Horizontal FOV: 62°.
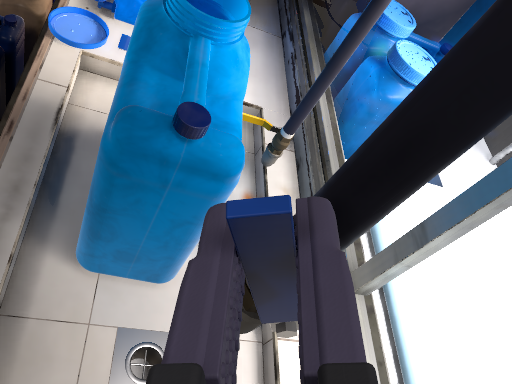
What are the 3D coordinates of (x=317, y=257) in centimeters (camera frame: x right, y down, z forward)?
(1.5, 1.6, 10.3)

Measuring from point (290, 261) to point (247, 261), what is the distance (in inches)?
0.45

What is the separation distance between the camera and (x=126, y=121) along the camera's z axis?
1.484ft

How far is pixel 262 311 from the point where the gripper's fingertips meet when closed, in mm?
34

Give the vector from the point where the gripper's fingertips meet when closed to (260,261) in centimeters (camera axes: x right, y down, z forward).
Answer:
(-0.3, 1.0, -1.7)

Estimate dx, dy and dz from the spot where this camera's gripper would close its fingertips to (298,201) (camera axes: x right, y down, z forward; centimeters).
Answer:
(0.8, -0.6, -0.8)

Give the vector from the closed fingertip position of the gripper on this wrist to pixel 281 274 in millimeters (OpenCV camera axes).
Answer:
(3, 14, -10)

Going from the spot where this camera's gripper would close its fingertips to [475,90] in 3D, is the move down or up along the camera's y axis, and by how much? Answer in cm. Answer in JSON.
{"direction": "up", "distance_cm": 3.4}

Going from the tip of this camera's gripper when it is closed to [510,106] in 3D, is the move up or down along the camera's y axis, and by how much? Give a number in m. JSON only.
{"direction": "up", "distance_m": 0.030}

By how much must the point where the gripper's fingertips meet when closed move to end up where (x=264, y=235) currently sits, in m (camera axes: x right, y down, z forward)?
(-0.002, 0.002, -0.028)

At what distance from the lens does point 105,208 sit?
54.7cm

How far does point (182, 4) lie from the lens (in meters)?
0.534

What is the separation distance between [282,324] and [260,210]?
101 millimetres

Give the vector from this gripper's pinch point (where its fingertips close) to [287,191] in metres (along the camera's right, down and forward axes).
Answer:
(0.063, -0.010, 0.787)

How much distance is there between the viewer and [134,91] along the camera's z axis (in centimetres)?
52.0

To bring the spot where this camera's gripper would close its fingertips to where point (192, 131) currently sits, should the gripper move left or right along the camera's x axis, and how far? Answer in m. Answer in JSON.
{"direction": "left", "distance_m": 0.072}

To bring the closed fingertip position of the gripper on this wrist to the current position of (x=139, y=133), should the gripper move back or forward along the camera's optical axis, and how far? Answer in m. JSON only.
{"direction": "forward", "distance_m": 0.323}

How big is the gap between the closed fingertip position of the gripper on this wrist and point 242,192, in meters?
0.800

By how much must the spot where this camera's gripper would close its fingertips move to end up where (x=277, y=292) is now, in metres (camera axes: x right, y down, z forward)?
(0.002, 0.022, 0.000)
